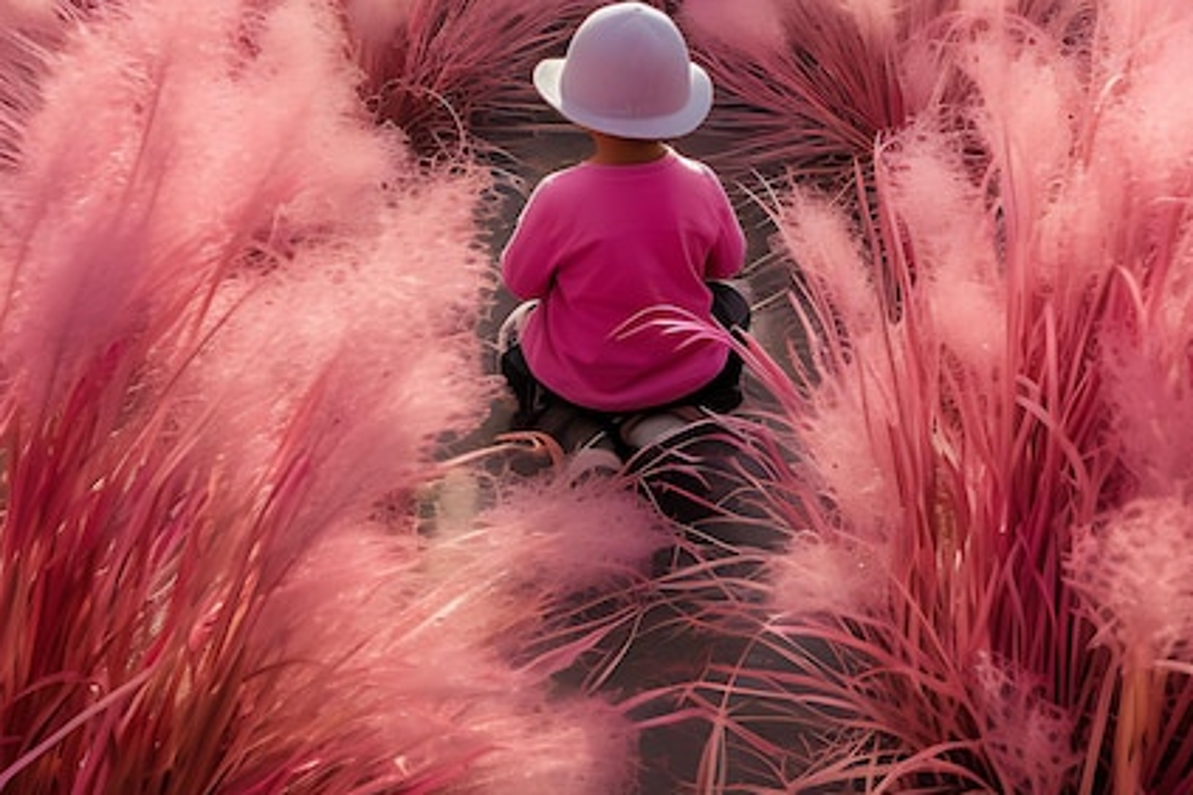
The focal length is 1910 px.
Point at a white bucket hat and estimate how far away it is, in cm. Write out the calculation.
Position in the image: (627, 77)
Endpoints: (540, 63), (712, 91)
Size in the image = sqrt((712 - 540)^2 + (91 - 63)^2) = 174 px
Actual size: about 24.0 cm
Distance from the camera = focal length * actual size / size in the image = 1910 * 24.0 / 174 = 263.4 cm
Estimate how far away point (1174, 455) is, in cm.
166.1
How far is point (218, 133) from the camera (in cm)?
188.9
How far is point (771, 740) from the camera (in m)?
2.136
